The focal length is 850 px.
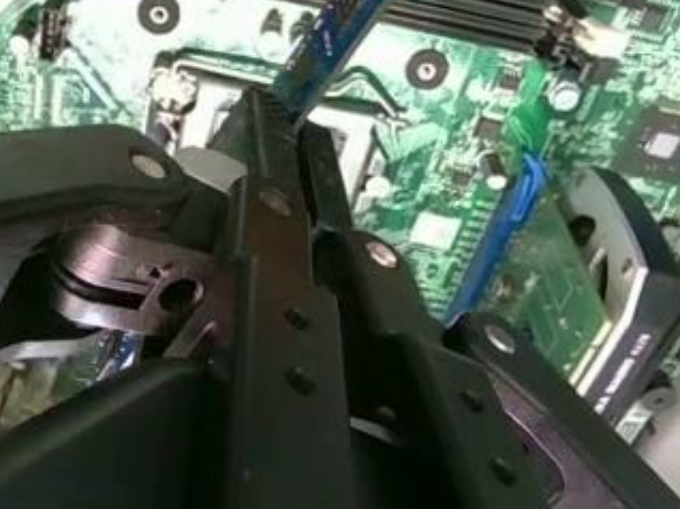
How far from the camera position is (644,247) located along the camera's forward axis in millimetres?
203

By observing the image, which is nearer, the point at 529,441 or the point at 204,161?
the point at 529,441

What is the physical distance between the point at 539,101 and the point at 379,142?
0.149 ft

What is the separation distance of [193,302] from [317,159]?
45 millimetres

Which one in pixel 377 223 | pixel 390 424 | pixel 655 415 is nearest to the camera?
pixel 390 424

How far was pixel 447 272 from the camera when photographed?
0.281m

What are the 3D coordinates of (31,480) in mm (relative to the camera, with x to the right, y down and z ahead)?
(-25, 19, 68)

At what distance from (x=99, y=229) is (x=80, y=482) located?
44 millimetres

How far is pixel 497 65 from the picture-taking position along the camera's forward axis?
9.36 inches

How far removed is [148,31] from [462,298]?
129 mm

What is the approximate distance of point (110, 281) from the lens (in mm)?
113

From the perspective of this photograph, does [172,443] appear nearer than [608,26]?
Yes

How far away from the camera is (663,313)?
0.201 m

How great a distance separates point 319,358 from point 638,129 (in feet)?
0.604

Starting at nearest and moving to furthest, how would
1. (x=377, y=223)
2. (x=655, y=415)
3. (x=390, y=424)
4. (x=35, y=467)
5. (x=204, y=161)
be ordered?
(x=35, y=467) → (x=390, y=424) → (x=204, y=161) → (x=377, y=223) → (x=655, y=415)

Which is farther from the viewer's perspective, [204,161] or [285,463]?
[204,161]

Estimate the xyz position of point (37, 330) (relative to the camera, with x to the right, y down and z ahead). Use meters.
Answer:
(-0.041, 0.010, 0.111)

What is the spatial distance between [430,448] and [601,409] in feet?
0.449

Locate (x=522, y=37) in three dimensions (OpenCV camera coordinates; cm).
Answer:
(4.7, -5.7, 22.7)

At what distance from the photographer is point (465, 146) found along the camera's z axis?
0.253 m

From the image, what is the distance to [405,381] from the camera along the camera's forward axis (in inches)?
4.01

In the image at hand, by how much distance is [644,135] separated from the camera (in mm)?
251

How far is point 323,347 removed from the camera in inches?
3.79
